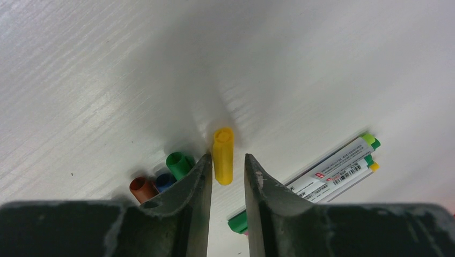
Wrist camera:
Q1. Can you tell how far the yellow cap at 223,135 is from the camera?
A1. Approximately 13.8cm

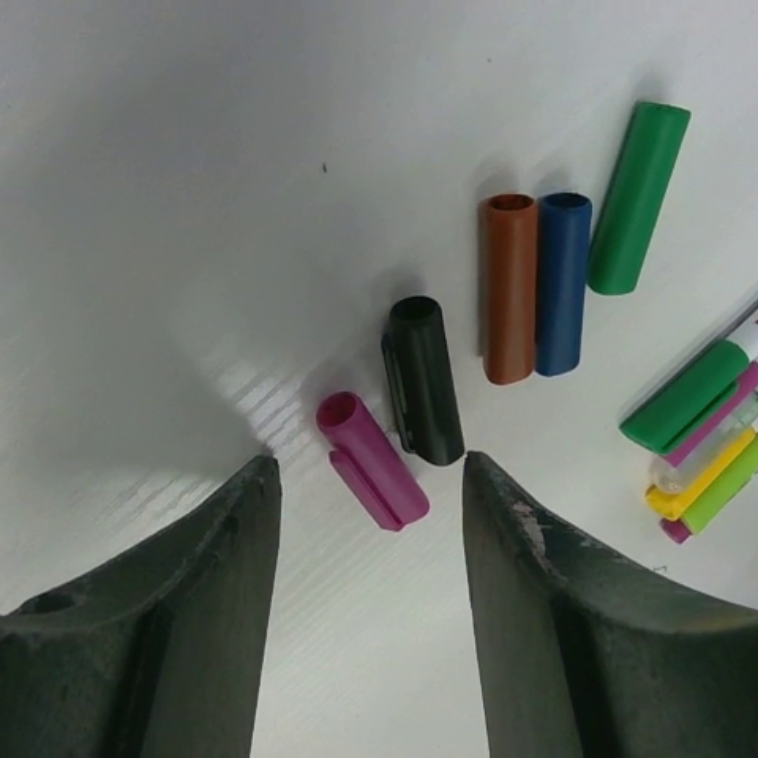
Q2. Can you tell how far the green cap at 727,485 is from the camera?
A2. Approximately 23.4cm

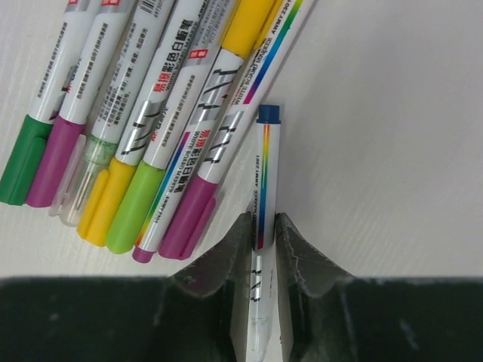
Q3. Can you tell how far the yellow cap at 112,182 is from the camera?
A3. Approximately 13.6cm

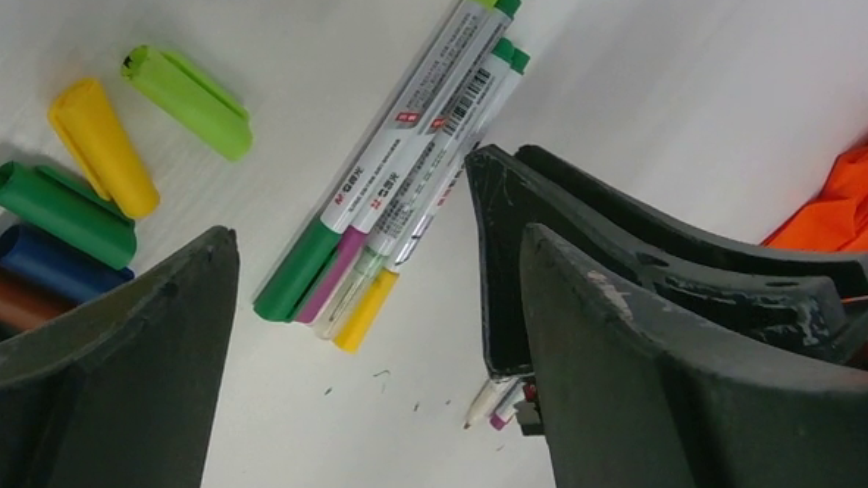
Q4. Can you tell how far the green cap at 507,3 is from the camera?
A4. Approximately 21.8cm

